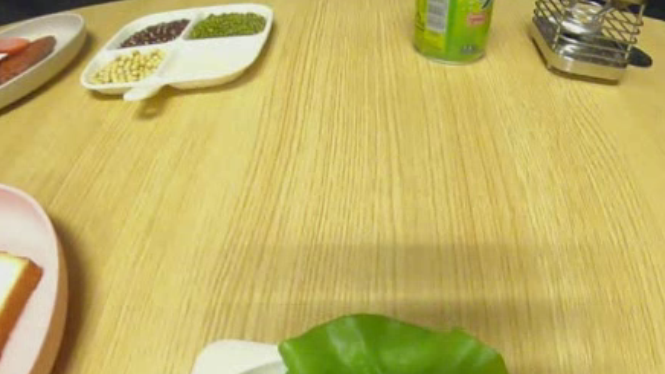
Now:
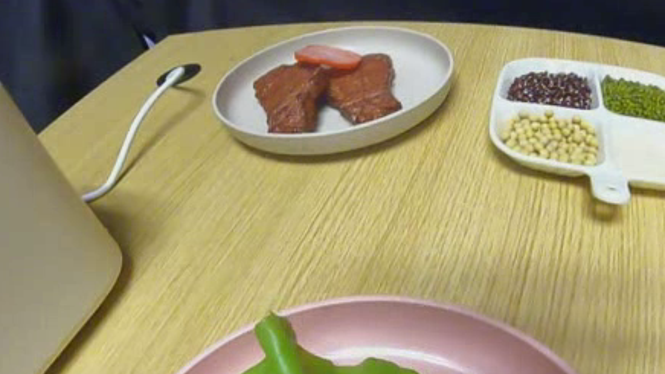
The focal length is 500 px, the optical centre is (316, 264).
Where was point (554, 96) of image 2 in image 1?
[153, 38]
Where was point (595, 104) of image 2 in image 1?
[179, 36]
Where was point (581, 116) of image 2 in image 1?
[161, 48]
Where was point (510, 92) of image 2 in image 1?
[122, 43]
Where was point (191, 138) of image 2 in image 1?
out of view
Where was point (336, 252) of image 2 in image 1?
out of view
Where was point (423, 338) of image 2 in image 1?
out of view
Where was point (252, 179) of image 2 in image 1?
out of view
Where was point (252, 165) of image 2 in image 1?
out of view
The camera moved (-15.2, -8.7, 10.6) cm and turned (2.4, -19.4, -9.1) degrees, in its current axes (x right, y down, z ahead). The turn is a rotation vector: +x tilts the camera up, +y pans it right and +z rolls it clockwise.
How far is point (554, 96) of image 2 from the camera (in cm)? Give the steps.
Same point in image 1: (153, 38)
Lens distortion: too large to triangulate
Estimated depth ≈ 32.8 cm
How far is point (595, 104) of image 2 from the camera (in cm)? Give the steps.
Same point in image 1: (179, 36)
Lens distortion: too large to triangulate
Estimated depth ≈ 31.0 cm
